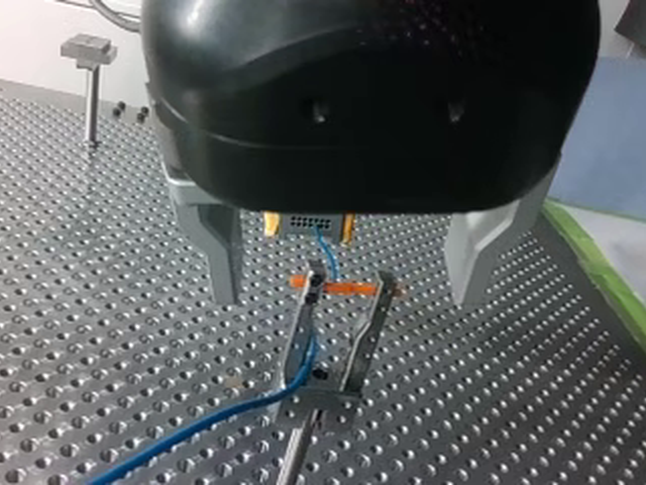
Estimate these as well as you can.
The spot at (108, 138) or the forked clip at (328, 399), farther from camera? The spot at (108, 138) is deeper.
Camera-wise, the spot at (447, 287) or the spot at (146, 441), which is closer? That would be the spot at (146, 441).
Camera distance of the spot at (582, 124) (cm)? About 111.4 centimetres from the camera.
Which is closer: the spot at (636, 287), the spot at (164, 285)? The spot at (164, 285) is closer.
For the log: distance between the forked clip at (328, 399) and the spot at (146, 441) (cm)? I'd say 16.1 centimetres.
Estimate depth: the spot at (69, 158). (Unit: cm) 62.0 centimetres from the camera.
